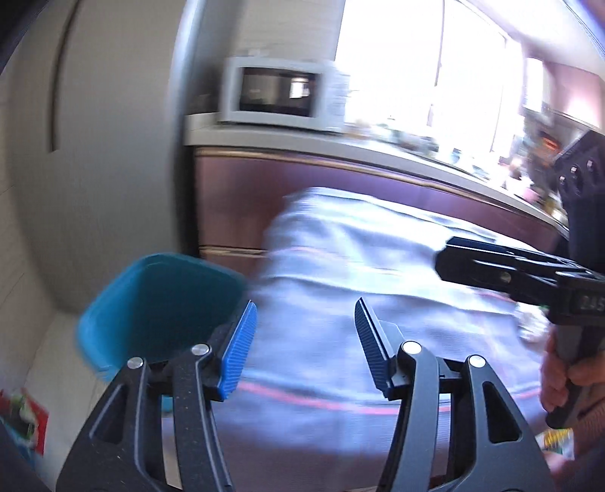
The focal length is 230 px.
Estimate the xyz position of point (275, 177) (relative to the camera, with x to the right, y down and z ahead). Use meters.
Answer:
(-0.083, -0.188, 0.625)

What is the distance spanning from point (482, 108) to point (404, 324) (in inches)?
69.17

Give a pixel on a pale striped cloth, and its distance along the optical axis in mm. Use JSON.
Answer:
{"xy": [340, 265], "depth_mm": 246}

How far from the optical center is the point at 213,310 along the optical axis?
0.308 m

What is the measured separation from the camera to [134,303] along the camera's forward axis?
0.853 feet

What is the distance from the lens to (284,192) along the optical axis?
2.142 feet

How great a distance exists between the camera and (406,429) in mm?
42

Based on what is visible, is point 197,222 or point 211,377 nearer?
point 211,377

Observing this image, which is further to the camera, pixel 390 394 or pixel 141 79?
pixel 141 79

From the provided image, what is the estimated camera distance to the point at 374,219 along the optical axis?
0.363 m

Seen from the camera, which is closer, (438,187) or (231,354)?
(231,354)

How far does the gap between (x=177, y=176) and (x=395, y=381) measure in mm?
649

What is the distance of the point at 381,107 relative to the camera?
107.9 cm

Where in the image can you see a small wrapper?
(556, 441)

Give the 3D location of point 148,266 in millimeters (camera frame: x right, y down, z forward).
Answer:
(-224, 31, 278)

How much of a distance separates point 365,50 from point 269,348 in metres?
1.381

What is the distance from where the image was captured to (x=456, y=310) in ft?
0.691

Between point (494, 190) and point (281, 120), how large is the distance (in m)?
0.912

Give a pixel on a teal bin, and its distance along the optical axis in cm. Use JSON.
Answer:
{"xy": [163, 303], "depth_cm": 30.4}

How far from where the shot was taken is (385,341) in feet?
0.270
